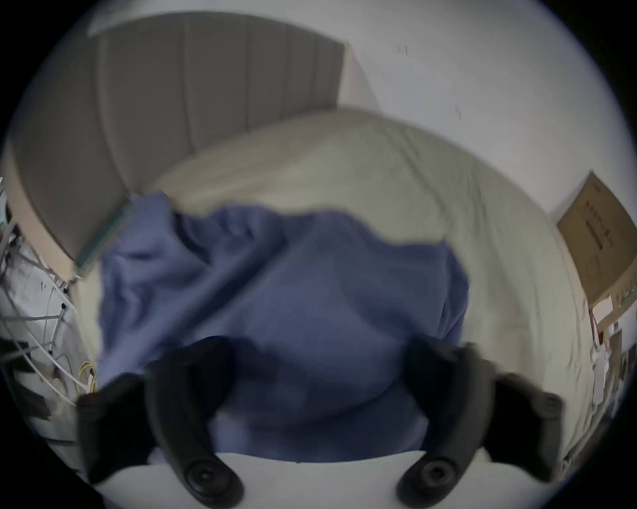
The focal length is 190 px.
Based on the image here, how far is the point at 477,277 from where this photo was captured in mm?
171

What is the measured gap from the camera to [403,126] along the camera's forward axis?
630 millimetres

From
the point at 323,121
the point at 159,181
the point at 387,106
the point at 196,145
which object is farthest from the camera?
the point at 387,106

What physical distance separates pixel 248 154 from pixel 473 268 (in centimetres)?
38.9

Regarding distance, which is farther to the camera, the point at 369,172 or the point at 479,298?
the point at 369,172

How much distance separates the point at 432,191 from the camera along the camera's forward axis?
27.4 centimetres

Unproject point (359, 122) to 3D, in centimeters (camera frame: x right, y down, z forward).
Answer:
(13.9, -46.0, 53.8)

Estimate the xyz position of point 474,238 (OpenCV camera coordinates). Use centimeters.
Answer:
(22.7, -2.4, 21.4)

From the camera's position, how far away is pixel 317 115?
1.845 feet

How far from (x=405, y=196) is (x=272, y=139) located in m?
0.30

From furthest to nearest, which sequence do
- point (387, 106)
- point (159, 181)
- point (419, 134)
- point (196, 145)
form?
point (387, 106) > point (419, 134) > point (196, 145) > point (159, 181)

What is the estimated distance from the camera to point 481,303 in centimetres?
15.0

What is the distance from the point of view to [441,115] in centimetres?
58.1

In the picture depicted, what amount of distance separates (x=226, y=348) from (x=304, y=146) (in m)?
0.36

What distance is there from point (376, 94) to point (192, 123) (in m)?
0.84

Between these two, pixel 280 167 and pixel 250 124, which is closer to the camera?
pixel 280 167

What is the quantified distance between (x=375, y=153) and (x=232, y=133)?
1.033 feet

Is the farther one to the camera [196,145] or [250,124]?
[250,124]

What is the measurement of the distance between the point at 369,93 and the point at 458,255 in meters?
0.92

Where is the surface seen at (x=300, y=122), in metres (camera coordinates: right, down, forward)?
(-0.056, -0.395, 0.467)

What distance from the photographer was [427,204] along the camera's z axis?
24.5cm

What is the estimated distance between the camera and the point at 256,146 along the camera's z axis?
0.32 meters

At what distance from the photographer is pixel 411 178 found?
29.2 cm
